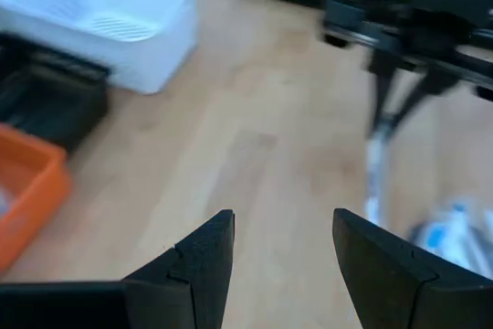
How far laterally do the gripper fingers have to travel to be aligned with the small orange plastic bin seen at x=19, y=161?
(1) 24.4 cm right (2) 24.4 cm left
2
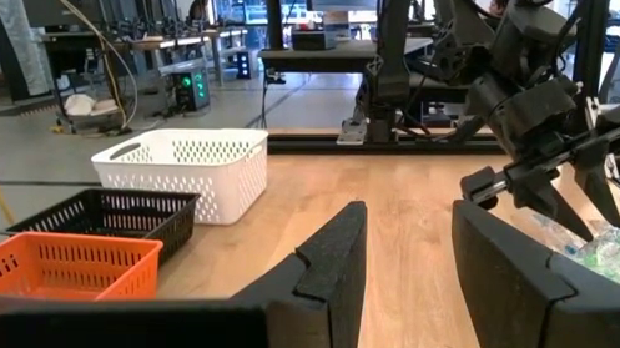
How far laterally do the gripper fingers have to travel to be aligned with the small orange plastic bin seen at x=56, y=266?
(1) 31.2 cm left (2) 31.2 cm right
1
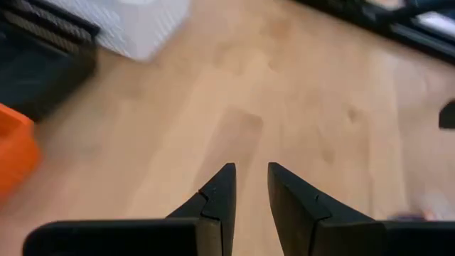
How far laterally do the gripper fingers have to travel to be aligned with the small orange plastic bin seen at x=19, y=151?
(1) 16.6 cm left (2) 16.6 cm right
1
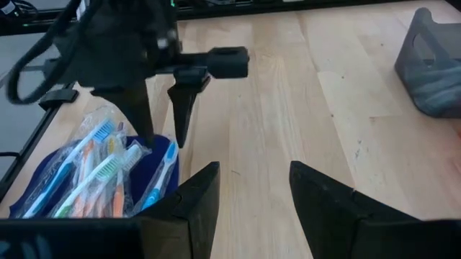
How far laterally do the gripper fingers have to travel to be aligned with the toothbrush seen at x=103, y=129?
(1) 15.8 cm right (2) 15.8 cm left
2
